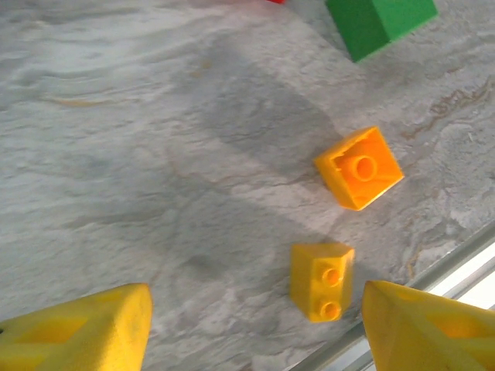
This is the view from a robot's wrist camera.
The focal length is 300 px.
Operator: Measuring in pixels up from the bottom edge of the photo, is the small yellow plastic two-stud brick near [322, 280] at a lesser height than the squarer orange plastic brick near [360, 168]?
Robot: yes
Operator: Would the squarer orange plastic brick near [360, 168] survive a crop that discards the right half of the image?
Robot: no
